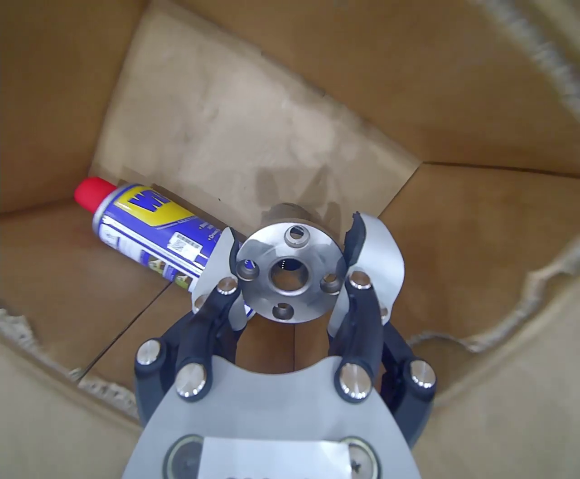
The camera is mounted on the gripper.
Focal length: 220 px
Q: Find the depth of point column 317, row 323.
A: I'd estimate 209 mm.
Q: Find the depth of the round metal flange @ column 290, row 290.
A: I'd estimate 117 mm.
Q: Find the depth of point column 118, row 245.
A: I'd estimate 183 mm.
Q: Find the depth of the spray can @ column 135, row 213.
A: I'd estimate 180 mm.
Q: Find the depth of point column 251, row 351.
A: I'd estimate 195 mm.
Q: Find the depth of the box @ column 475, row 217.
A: I'd estimate 117 mm.
